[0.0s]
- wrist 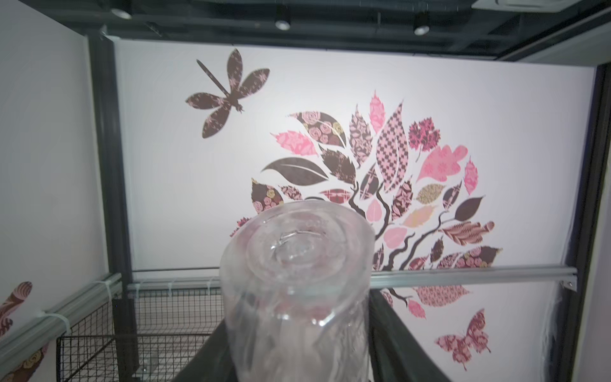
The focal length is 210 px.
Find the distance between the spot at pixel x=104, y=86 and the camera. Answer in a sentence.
The picture puts the spot at pixel x=104, y=86 at a depth of 18 in.
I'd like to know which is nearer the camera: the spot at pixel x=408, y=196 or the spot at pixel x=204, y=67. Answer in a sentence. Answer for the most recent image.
Looking at the spot at pixel x=408, y=196 and the spot at pixel x=204, y=67, what sits nearer the lens is the spot at pixel x=204, y=67.
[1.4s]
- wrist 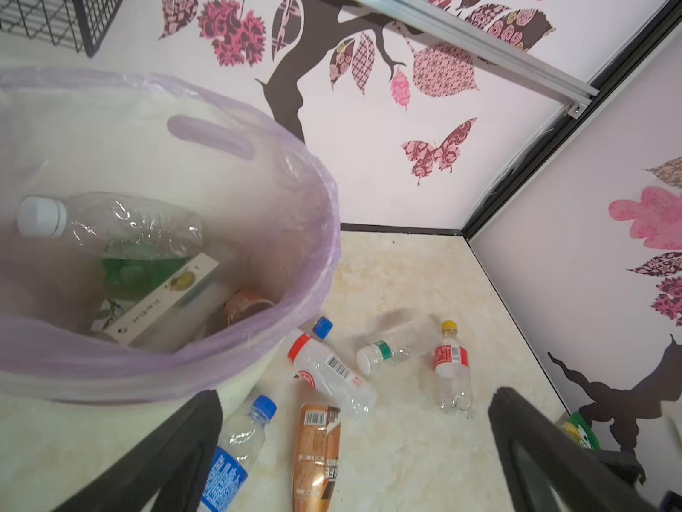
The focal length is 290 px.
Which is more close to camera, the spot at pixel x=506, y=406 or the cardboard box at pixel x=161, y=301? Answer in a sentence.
The spot at pixel x=506, y=406 and the cardboard box at pixel x=161, y=301 differ in depth, and the closer of them is the spot at pixel x=506, y=406.
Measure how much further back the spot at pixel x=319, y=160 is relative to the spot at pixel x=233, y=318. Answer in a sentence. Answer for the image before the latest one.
The depth of the spot at pixel x=319, y=160 exceeds that of the spot at pixel x=233, y=318 by 18 in.
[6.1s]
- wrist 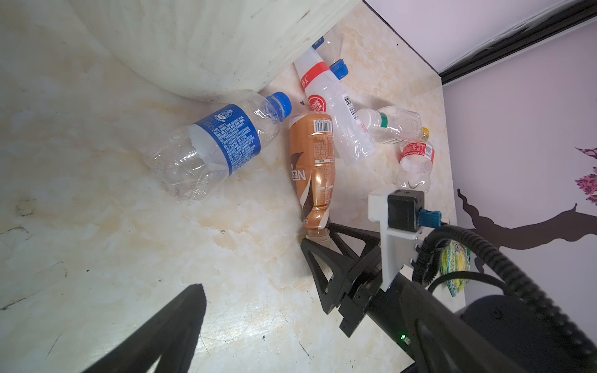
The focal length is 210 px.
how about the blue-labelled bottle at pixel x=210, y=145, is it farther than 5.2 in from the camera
Yep.
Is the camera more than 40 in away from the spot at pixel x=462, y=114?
Nope.
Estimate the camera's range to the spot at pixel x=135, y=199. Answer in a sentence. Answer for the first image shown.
The camera is separated from the spot at pixel x=135, y=199 by 20 in.
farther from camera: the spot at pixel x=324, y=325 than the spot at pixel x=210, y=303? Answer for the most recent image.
Yep.
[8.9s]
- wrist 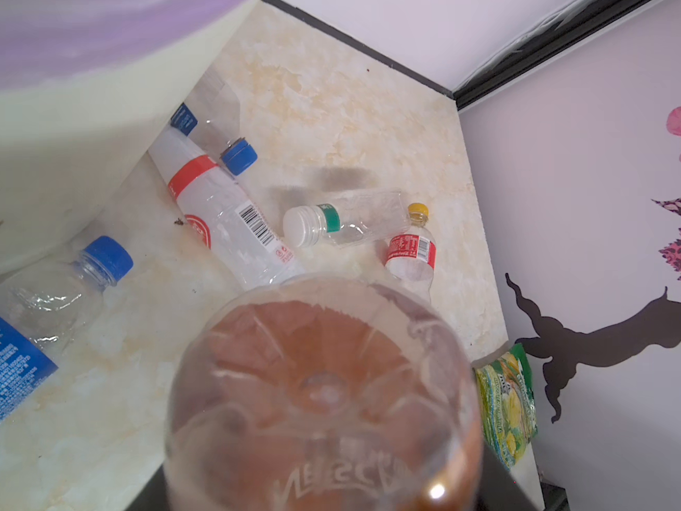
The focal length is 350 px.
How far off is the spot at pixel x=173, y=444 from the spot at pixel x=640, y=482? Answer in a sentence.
A string stretched from the spot at pixel x=640, y=482 to the spot at pixel x=173, y=444 would measure 30 in.
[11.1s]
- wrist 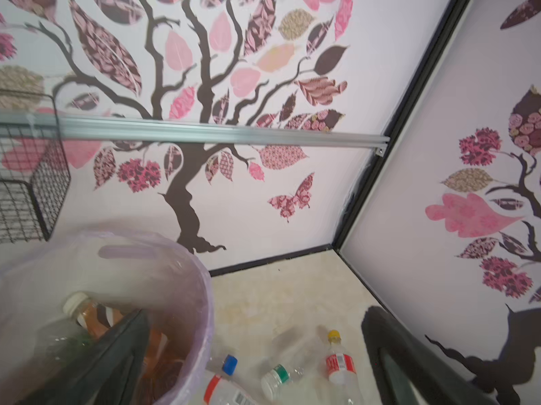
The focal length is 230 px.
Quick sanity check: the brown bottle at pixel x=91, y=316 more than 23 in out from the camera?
Nope.
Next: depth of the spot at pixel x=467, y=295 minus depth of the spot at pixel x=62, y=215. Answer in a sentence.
Subtracting the depth of the spot at pixel x=62, y=215 from that of the spot at pixel x=467, y=295 gives 8 in.
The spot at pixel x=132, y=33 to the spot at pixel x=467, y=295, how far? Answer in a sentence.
A string stretched from the spot at pixel x=132, y=33 to the spot at pixel x=467, y=295 would measure 36 in.
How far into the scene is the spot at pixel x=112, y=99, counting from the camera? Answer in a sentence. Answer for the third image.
The spot at pixel x=112, y=99 lies at roughly 7 in from the camera.
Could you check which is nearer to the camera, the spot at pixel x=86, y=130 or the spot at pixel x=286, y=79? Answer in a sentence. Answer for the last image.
For the spot at pixel x=86, y=130 versus the spot at pixel x=286, y=79, closer to the camera is the spot at pixel x=86, y=130.
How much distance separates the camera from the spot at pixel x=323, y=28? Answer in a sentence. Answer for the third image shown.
The camera depth at the spot at pixel x=323, y=28 is 6 in.
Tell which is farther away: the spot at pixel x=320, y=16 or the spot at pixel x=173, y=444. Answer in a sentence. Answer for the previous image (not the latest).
Of the spot at pixel x=320, y=16 and the spot at pixel x=173, y=444, the one with the larger depth is the spot at pixel x=320, y=16.
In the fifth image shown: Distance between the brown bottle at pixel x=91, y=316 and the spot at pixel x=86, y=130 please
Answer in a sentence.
The distance separating the brown bottle at pixel x=91, y=316 and the spot at pixel x=86, y=130 is roughly 11 in.
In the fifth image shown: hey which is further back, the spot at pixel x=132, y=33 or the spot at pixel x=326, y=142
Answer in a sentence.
Of the two, the spot at pixel x=132, y=33 and the spot at pixel x=326, y=142, the farther is the spot at pixel x=326, y=142.
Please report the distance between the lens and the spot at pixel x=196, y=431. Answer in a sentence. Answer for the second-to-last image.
The distance from the camera to the spot at pixel x=196, y=431 comes out to 3 in.
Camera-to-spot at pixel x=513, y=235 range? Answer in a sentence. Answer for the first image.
The spot at pixel x=513, y=235 lies at roughly 24 in from the camera.
